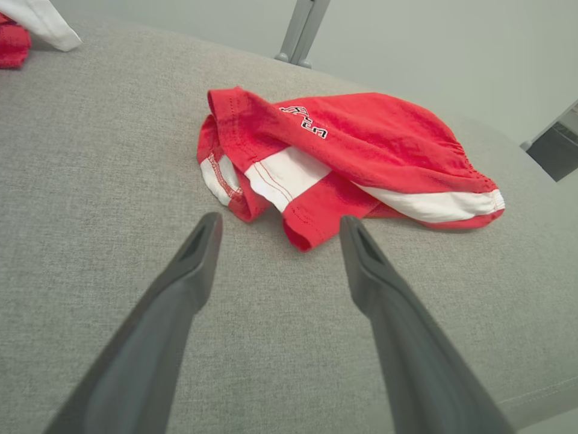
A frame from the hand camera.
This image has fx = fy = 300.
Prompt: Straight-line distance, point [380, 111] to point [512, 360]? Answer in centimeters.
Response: ~26.5 cm

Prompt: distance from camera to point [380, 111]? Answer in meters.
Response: ~0.312 m

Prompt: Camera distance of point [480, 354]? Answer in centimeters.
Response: ~25.9 cm

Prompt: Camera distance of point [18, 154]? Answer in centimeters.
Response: ~18.7 cm

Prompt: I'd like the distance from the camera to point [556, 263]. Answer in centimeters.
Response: ~37.5 cm

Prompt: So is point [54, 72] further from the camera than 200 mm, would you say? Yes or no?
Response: Yes

